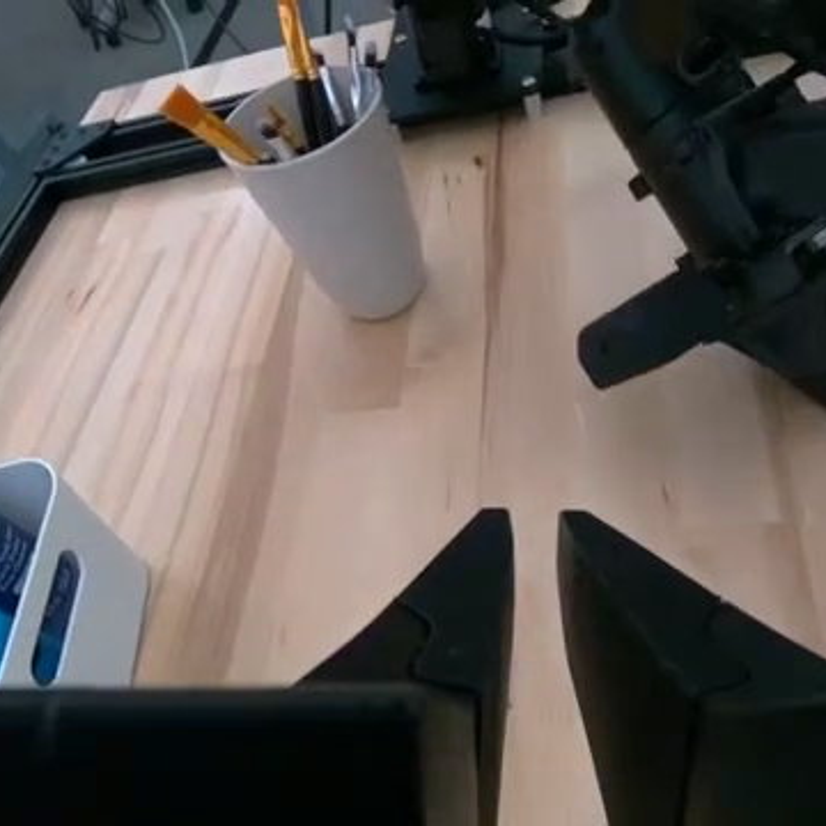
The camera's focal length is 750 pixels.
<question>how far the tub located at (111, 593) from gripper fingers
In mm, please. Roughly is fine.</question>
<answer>291 mm</answer>
